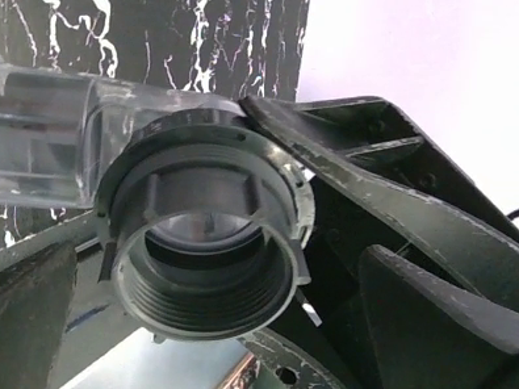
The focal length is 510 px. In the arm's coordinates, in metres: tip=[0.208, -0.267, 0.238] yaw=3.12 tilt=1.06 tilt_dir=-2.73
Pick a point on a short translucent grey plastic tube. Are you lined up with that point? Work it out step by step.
Short translucent grey plastic tube: at (4, 133)
Where the gripper would land, going straight down: (81, 194)
Gap right in the image ~ -0.012 m
Gap up in the image ~ 0.023 m
Image right, in the arm's axes = (cos(yaw), sin(yaw)) = (cos(3.12), sin(3.12)) = (-1.000, 0.022)
Image up, in the arm's axes = (-sin(yaw), cos(yaw)) = (-0.022, -1.000)
Move = gap right * image right + gap up * image up = -0.012 * (-1.000, 0.022) + 0.023 * (-0.022, -1.000) = (0.011, -0.023) m
Target = tip + move = (0.208, -0.267) + (0.011, -0.023) = (0.219, -0.290) m
Distance to move = sqrt(0.011**2 + (-0.023)**2) = 0.025 m
Lined up (within 0.02 m)? 0.025 >= 0.02, so no
